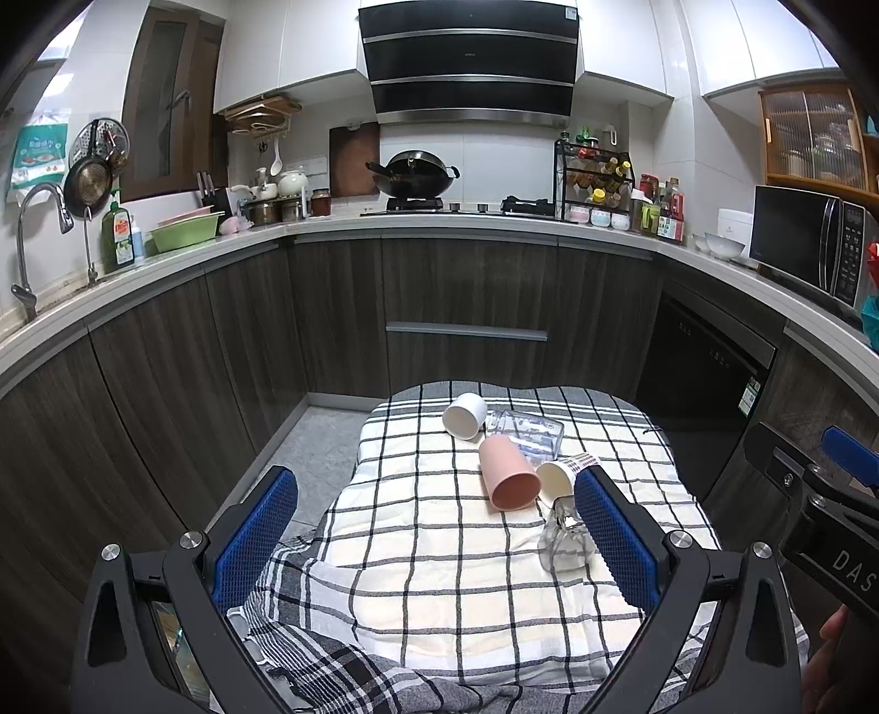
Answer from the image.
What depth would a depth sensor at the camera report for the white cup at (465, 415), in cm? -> I'd estimate 56.3 cm.
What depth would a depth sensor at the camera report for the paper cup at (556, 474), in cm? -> I'd estimate 43.1 cm.
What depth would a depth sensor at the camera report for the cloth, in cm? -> I'd estimate 32.3 cm.
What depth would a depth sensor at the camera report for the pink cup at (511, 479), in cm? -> I'd estimate 45.6 cm.
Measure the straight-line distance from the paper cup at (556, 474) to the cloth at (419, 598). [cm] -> It comes to 24.5 cm.
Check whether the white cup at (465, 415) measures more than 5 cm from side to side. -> yep
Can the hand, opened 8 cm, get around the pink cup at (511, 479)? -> yep
